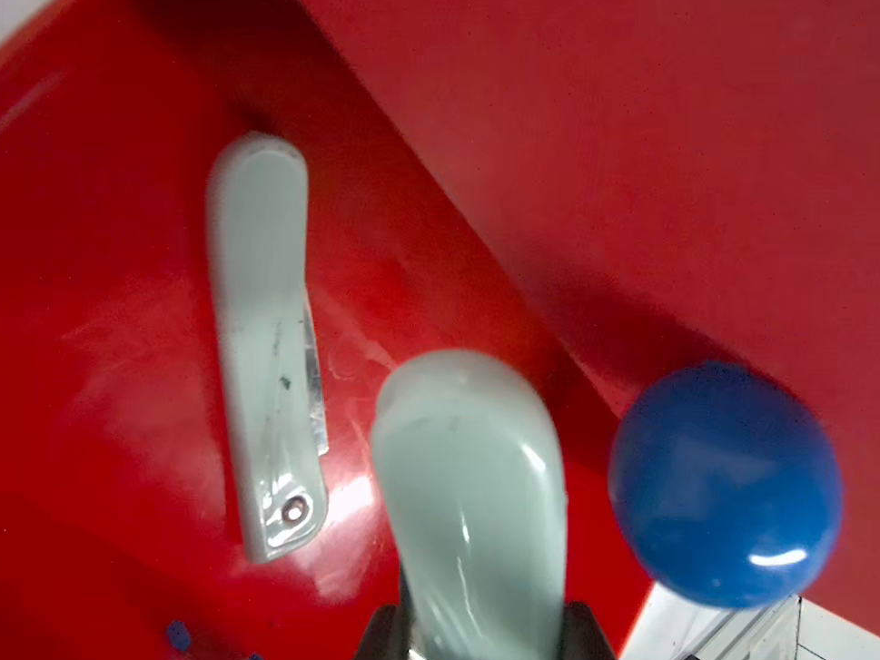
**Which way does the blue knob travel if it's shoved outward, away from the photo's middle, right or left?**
right

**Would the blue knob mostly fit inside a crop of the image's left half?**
no

